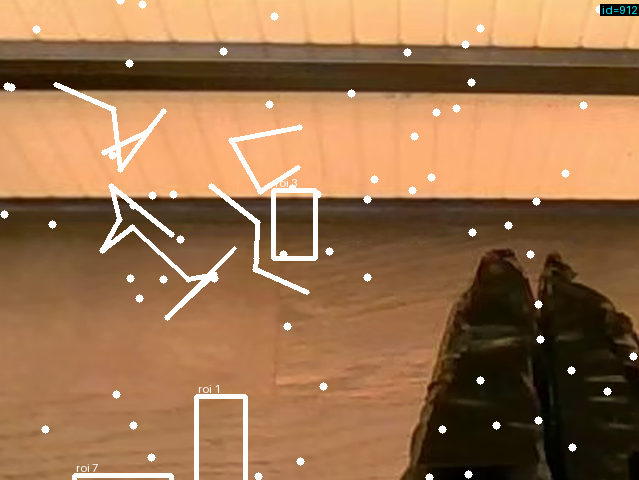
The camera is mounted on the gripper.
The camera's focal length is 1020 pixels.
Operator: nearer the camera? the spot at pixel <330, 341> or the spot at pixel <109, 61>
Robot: the spot at pixel <109, 61>
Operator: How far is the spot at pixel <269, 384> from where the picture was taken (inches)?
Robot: ~27.6in
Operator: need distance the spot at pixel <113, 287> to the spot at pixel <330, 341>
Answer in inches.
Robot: ~6.2in
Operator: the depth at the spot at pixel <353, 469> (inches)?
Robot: ~26.5in
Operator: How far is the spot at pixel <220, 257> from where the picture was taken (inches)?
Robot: ~29.3in
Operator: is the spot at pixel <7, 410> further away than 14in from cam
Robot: yes
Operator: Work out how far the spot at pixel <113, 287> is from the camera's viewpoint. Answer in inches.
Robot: ~29.1in
